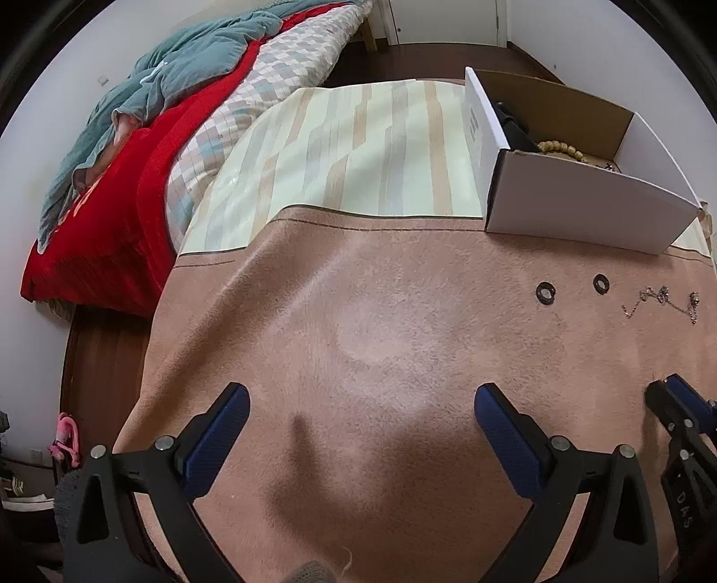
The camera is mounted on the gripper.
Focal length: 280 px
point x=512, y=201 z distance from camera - 13.0 centimetres
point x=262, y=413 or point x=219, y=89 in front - Point x=262, y=413
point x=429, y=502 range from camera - 11.5 centimetres
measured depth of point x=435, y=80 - 24.8 centimetres
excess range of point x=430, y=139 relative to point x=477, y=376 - 6.4 centimetres
